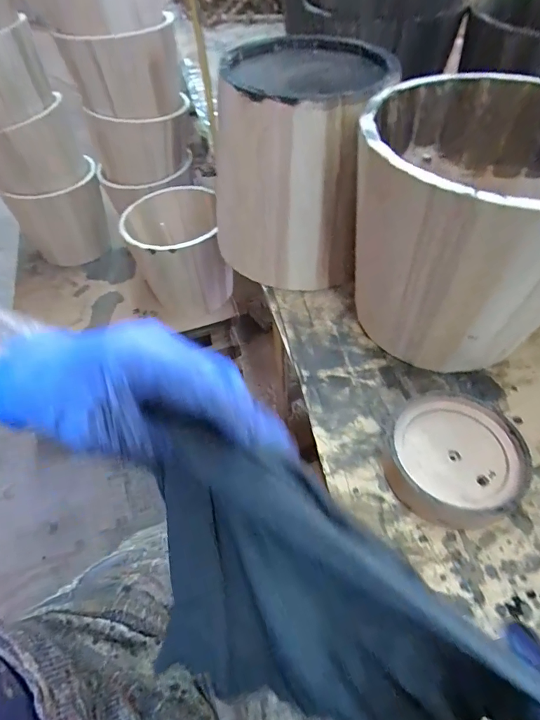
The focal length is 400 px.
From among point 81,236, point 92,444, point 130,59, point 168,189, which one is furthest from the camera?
point 81,236

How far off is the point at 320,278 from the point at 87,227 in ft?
2.435

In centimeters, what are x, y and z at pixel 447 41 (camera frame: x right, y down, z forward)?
(22.2, -39.9, 50.6)

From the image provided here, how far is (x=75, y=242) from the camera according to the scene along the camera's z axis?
103.0cm

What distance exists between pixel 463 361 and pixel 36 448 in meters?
1.150

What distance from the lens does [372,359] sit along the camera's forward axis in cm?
42.7

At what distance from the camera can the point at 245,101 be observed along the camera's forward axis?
0.358 metres

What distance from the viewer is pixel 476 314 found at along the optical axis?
324 mm

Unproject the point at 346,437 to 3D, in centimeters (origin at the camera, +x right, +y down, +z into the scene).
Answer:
(7.0, 7.1, 37.2)

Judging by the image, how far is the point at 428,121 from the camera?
0.382 meters

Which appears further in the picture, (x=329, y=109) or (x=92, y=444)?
(x=329, y=109)

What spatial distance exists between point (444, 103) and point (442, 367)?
24.5 centimetres

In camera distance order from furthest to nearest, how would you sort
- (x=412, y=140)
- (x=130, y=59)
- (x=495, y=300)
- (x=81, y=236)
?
(x=81, y=236) > (x=130, y=59) > (x=412, y=140) > (x=495, y=300)

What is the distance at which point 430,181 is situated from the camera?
259 mm

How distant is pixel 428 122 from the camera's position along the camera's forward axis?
0.382 meters

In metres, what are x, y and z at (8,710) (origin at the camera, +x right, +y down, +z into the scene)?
(-0.110, 0.147, 0.169)

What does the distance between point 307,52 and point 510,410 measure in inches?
16.72

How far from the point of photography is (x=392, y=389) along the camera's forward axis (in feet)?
1.318

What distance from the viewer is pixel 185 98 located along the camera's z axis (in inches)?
34.34

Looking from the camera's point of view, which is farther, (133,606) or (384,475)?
(133,606)

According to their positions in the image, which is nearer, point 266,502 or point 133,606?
point 266,502

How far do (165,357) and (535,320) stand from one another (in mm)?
326

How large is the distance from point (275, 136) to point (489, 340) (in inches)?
10.56
